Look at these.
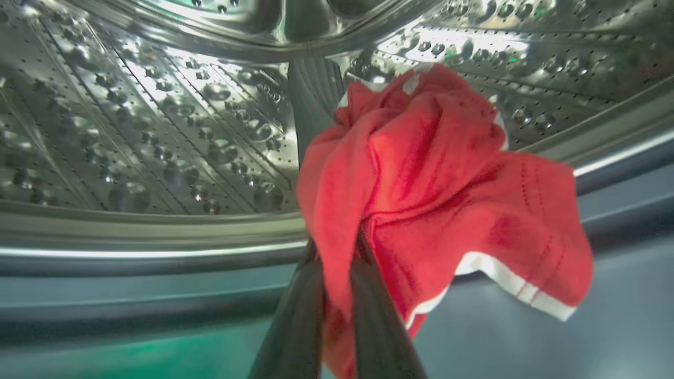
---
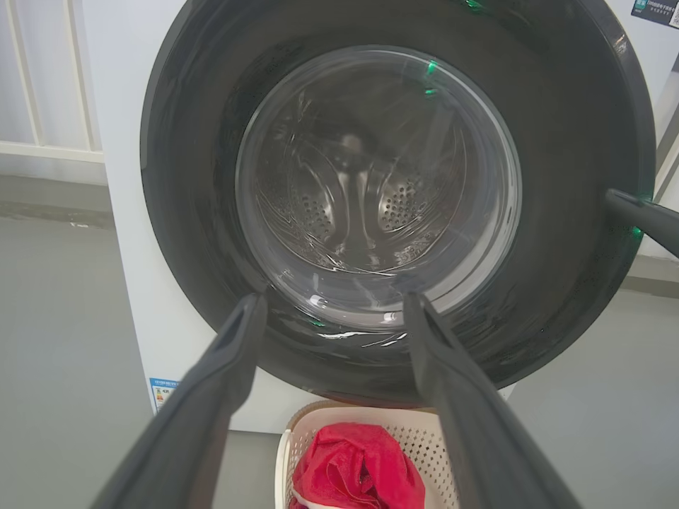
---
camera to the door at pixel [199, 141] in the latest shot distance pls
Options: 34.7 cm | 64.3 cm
34.7 cm
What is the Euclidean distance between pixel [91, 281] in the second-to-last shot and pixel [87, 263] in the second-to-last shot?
0.8 cm
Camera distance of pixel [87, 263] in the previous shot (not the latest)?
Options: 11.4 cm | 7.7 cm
11.4 cm
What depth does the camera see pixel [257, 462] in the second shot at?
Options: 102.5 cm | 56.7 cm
56.7 cm
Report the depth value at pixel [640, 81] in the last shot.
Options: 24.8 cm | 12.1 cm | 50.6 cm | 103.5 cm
24.8 cm
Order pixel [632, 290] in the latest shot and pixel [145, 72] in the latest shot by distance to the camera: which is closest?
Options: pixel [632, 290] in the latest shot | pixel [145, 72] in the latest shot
pixel [145, 72] in the latest shot
